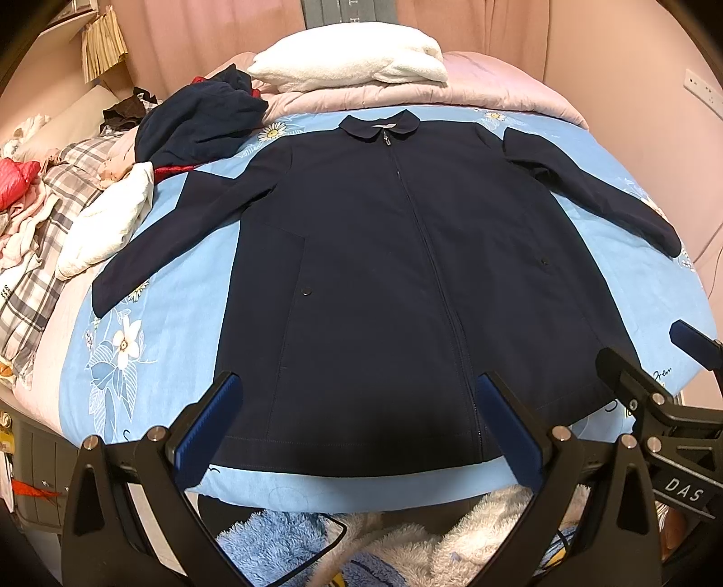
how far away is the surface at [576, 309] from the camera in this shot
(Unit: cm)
24.4 cm.

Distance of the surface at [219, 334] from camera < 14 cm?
No.

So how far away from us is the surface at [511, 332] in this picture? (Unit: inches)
9.7 in.

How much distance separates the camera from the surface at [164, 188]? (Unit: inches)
19.9 in.

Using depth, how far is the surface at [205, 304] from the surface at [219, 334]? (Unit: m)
0.055 m.

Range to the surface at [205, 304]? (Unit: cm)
31.5 cm.

